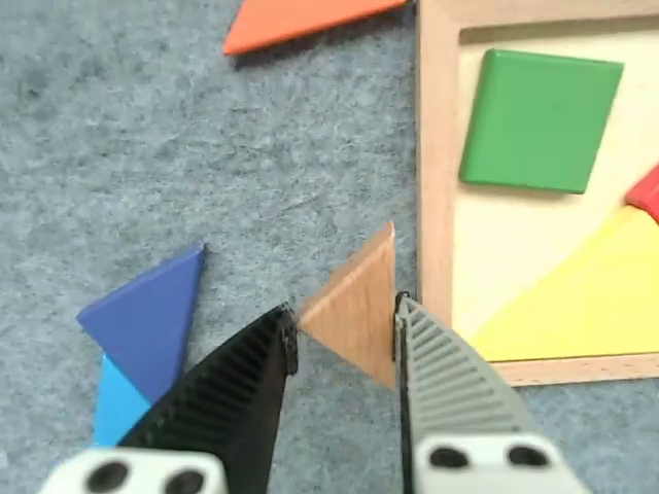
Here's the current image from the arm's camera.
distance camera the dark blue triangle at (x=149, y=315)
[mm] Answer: Depth: 148mm.
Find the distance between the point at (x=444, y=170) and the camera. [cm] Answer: About 13.2cm.
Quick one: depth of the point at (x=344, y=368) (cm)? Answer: 16.5cm or so.
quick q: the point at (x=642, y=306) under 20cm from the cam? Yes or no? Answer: yes
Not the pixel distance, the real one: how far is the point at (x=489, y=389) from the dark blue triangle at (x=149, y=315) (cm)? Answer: Best guess: 10.5cm.
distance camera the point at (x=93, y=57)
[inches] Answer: Somewhere near 5.1in.
